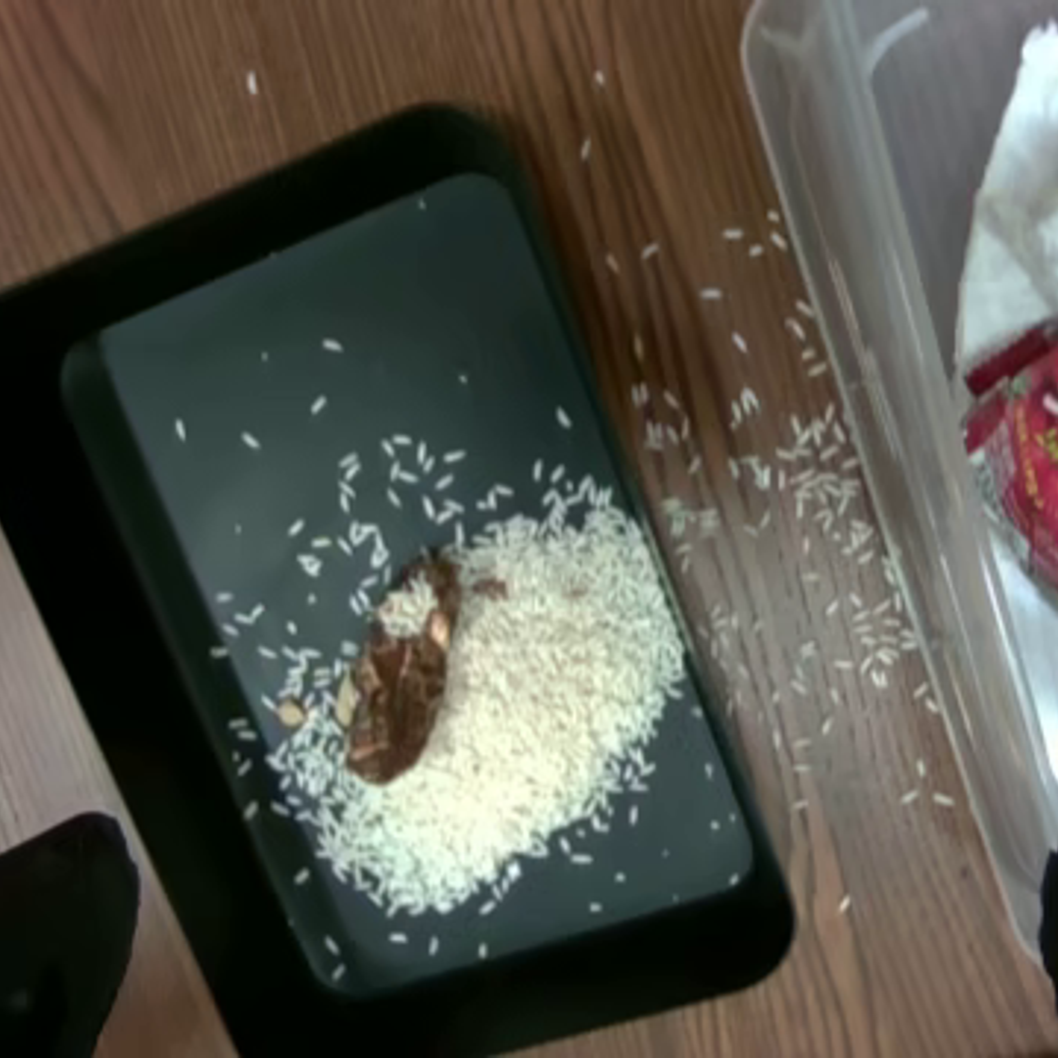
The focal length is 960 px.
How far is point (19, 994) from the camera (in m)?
0.078
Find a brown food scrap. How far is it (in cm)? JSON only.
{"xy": [404, 662], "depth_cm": 29.6}
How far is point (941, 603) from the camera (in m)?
0.298
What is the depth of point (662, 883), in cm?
32.1
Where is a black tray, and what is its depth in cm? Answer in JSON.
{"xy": [371, 251], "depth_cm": 29.6}
